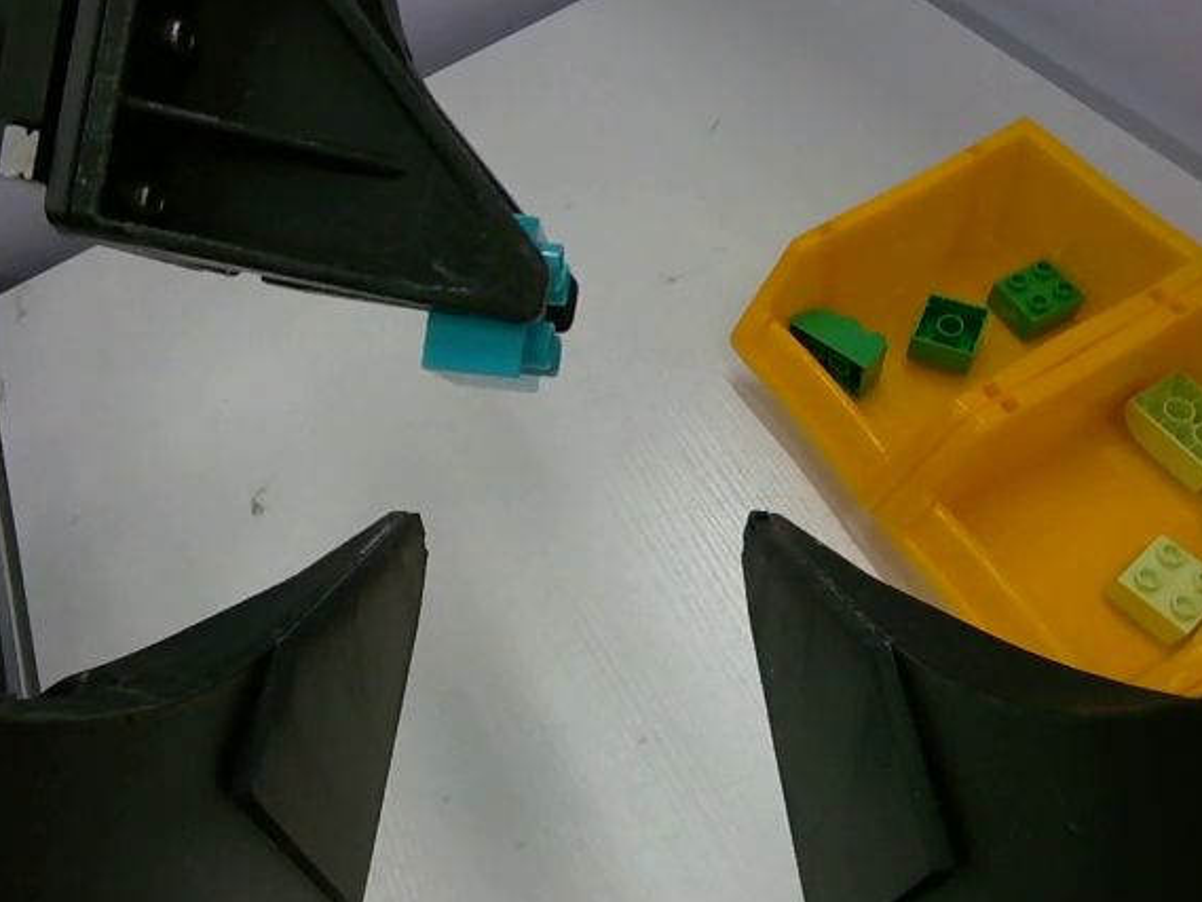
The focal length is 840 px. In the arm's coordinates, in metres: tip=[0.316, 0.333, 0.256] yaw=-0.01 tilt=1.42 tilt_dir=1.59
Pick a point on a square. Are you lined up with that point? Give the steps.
Square: at (947, 341)
Where the gripper would land if lowered vertically: (673, 770)
Gap right in the picture ≈ 0.151 m
Gap up in the picture ≈ 0.197 m
Picture right, in the arm's axes = (cos(yaw), sin(yaw)) = (cos(-0.01), sin(-0.01)) = (1.000, -0.010)
Picture up, in the arm's axes = (-sin(yaw), cos(yaw)) = (0.010, 1.000)
Move = gap right * picture right + gap up * picture up = 0.151 * (1.000, -0.010) + 0.197 * (0.010, 1.000) = (0.153, 0.195) m
New position = tip + move = (0.316, 0.333) + (0.153, 0.195) = (0.469, 0.528) m
Length of the move = sqrt(0.153^2 + 0.195^2) = 0.248 m
Lined up (within 0.02 m)? 0.248 >= 0.02, so no
